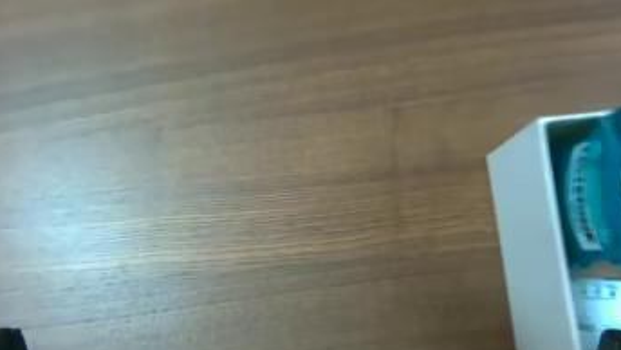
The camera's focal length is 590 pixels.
Question: Can you measure the spot at (x=257, y=179) to the spot at (x=484, y=71)? Give it in m. Reply in plain English.
Answer: ~0.179 m

Question: Next: the spot at (x=484, y=71) or the spot at (x=564, y=128), which is closer to the camera? Reply in plain English.
Answer: The spot at (x=564, y=128) sits closer.

Question: Camera distance of the spot at (x=33, y=257)? Give it in m. Reply in plain English.
Answer: 0.404 m or so.

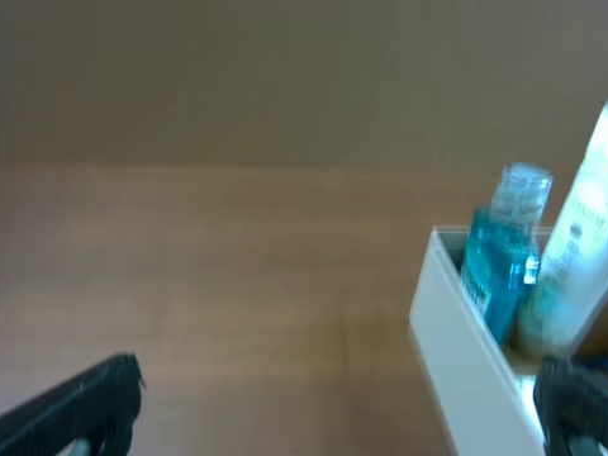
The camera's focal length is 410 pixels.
Question: Can you measure the spot at (x=191, y=284) to the spot at (x=142, y=53)? Give it in m. Reply in plain English.
Answer: ~0.316 m

Question: Next: the spot at (x=388, y=342) or the spot at (x=450, y=72), which is closer to the camera? Reply in plain English.
Answer: The spot at (x=388, y=342) sits closer.

Question: Camera distance of the spot at (x=142, y=53)? Give it in m. Reply in plain English.
Answer: 0.538 m or so.

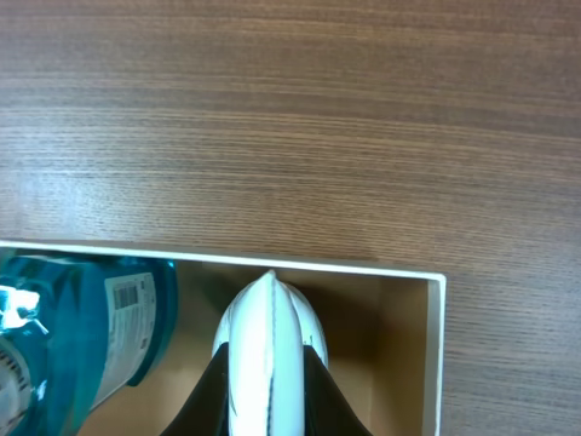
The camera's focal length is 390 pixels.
Question: Can you measure the spot at (x=180, y=204) to the spot at (x=421, y=26)? Give it in m. Reply in plain English.
Answer: ~0.202 m

Question: Next: the spot at (x=180, y=204) or the spot at (x=150, y=343), which is closer to the camera? Reply in plain English.
Answer: The spot at (x=150, y=343) sits closer.

Question: Camera distance of the spot at (x=449, y=368)? Give it in m. Reply in plain English.
Answer: 0.252 m or so.

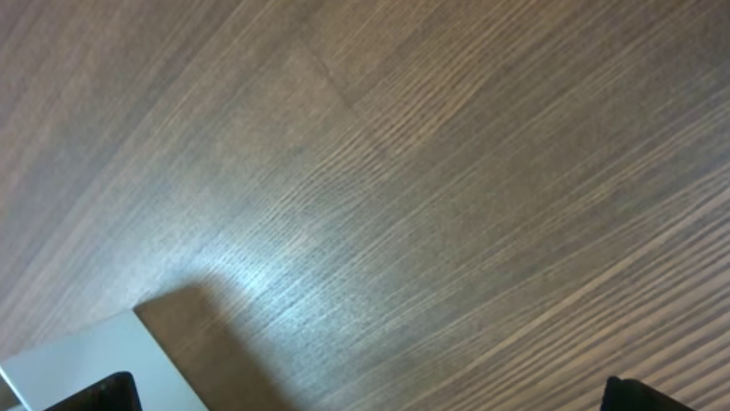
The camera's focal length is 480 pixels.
Question: Can you measure the spot at (x=48, y=120) to the spot at (x=371, y=40)? Give it in m. Reply in plain English.
Answer: ~0.273 m

Question: Next: the spot at (x=51, y=61) or the spot at (x=371, y=40), which is closer to the camera? Reply in plain English.
Answer: The spot at (x=371, y=40) sits closer.

Question: Camera distance of the spot at (x=558, y=393)? Give it in m. Reply in plain English.
Answer: 0.272 m or so.

